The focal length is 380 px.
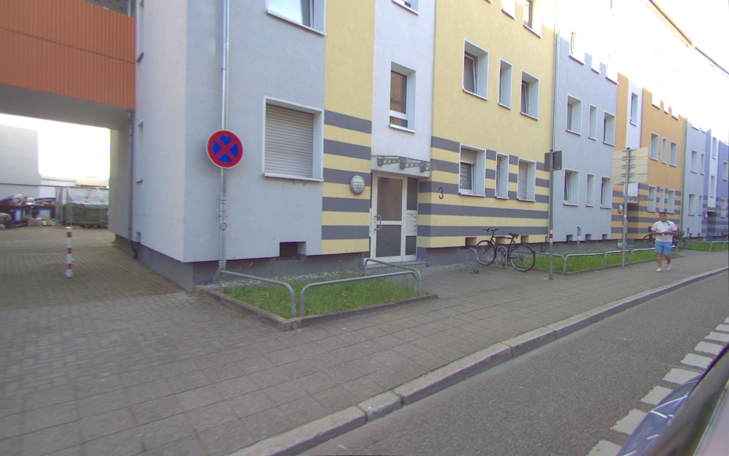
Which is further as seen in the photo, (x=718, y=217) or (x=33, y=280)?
(x=718, y=217)

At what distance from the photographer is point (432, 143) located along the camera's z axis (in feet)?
31.6

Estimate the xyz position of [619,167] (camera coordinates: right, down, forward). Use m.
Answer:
(8.12, -1.70, 11.77)

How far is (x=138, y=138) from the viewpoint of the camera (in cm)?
913

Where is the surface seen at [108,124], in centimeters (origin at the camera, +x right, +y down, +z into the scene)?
(-755, -285, 1133)

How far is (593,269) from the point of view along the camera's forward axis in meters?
10.2

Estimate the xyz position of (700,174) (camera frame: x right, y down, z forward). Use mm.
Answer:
(22459, -3127, 24842)

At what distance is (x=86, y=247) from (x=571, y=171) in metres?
18.1

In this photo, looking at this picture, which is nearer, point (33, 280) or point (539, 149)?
point (33, 280)

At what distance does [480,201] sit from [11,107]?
1264 cm

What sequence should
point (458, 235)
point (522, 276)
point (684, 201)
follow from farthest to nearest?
point (684, 201) → point (458, 235) → point (522, 276)

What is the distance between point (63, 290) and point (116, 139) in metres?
7.52

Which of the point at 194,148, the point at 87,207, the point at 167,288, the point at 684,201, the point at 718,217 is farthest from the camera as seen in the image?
the point at 718,217

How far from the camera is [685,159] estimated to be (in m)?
23.4

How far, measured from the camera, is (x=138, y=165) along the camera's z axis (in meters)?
9.14

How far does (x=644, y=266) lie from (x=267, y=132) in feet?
37.4

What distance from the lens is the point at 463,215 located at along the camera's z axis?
10529 mm

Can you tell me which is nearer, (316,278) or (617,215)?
(316,278)

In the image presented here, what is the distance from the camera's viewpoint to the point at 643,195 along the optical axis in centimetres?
1802

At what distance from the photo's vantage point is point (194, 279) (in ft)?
20.2

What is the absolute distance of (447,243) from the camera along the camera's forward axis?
1013cm

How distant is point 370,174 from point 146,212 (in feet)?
16.3

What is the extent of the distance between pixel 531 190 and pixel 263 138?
1032 centimetres
